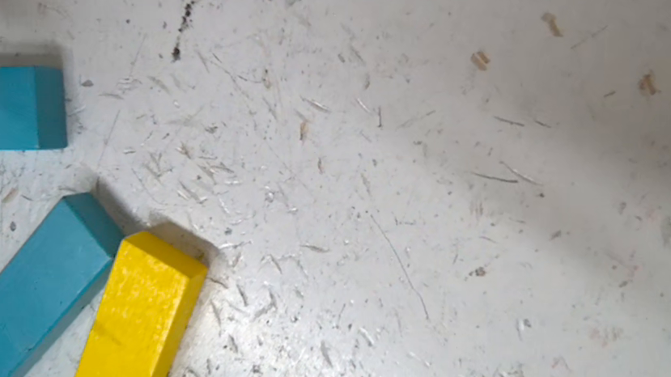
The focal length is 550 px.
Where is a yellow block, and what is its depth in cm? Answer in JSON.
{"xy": [159, 278], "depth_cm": 19.4}
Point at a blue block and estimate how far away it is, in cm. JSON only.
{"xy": [50, 278], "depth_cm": 20.2}
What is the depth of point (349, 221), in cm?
19.0
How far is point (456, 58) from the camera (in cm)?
17.7
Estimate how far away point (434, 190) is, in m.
0.183
